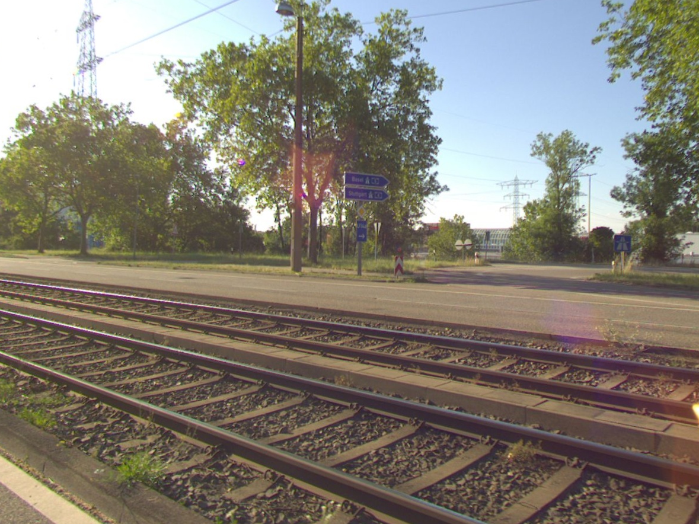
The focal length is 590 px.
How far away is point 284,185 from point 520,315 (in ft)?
65.7

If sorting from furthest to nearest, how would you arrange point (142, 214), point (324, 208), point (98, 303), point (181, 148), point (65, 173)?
point (181, 148)
point (142, 214)
point (65, 173)
point (324, 208)
point (98, 303)

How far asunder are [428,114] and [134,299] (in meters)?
19.7

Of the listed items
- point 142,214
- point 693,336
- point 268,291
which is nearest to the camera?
point 693,336

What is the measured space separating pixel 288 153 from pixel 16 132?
3293 centimetres

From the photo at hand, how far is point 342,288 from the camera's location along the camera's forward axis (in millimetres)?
19786

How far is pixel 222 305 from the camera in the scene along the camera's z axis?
1335cm

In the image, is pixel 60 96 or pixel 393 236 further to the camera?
pixel 393 236

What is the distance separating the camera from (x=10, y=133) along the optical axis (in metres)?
49.8

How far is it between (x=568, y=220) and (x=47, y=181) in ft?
167

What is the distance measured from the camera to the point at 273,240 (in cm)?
7105

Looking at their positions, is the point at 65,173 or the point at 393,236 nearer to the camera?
the point at 65,173

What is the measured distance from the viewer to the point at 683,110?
24.8m

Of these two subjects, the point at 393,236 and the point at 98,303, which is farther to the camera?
the point at 393,236

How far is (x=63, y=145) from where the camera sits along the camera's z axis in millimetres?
49066

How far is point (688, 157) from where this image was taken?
991 inches

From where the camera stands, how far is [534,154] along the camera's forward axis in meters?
70.7

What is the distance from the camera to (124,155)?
169ft

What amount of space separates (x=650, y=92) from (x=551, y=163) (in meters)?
38.5

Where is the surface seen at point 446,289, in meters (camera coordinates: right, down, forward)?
(3.31, 0.90, 20.12)

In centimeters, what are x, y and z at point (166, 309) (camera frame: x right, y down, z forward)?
(-400, 101, 1317)

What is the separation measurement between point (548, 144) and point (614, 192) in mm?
9483

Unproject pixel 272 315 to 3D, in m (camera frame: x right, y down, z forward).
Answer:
(-1.51, 1.01, 11.83)
